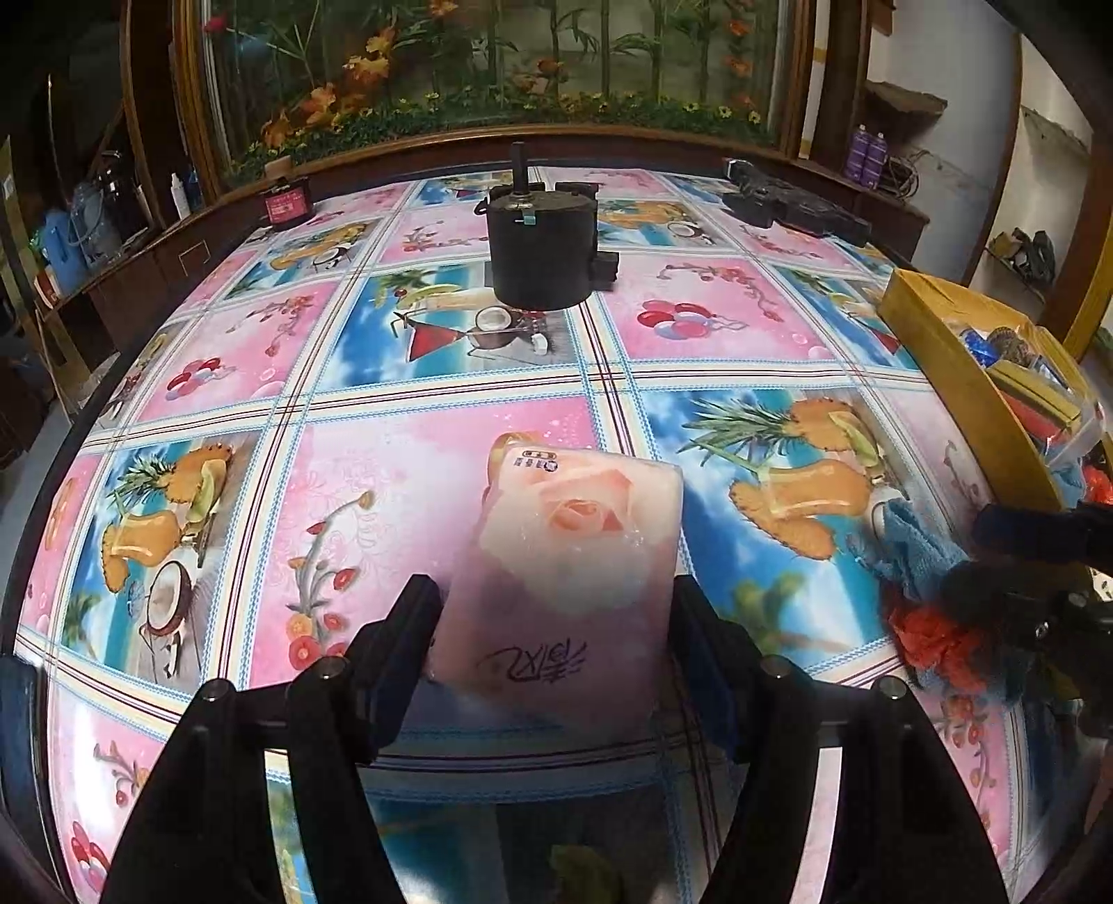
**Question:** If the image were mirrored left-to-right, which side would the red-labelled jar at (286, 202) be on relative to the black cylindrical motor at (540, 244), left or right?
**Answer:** right

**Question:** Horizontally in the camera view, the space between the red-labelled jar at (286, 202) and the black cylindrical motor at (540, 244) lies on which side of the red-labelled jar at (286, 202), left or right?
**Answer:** right

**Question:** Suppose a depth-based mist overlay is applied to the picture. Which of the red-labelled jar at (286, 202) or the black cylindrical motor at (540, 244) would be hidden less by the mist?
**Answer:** the black cylindrical motor

